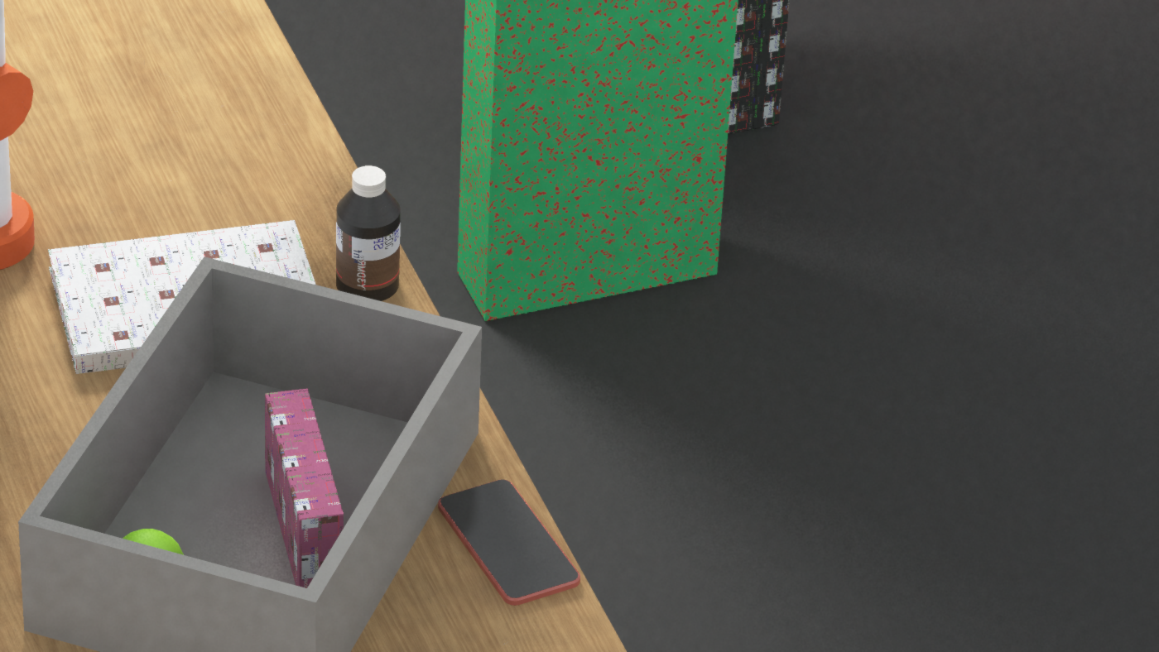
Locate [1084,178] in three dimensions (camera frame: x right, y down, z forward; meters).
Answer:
(0.630, -0.185, 5.377)

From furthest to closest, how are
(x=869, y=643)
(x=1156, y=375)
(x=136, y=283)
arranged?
1. (x=1156, y=375)
2. (x=869, y=643)
3. (x=136, y=283)

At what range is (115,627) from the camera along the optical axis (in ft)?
11.573

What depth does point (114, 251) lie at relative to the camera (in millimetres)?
3936

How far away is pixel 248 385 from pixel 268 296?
10.3 cm

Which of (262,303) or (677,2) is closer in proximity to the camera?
(262,303)

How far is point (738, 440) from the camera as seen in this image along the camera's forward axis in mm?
4952

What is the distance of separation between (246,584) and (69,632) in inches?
7.54

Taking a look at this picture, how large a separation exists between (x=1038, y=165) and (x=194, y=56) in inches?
59.59

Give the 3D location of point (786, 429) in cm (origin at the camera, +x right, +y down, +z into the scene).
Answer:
(23.8, 12.0, 497.1)

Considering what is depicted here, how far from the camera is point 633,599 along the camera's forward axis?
15.527 feet

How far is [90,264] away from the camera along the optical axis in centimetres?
392.0

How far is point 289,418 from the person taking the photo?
11.980 ft

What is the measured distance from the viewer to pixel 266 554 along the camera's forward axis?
3.648 meters

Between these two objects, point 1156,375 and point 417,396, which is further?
point 1156,375

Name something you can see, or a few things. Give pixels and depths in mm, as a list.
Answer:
- box (300,482): 3587 mm

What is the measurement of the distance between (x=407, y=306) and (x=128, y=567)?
21.08 inches

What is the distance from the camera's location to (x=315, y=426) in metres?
3.644
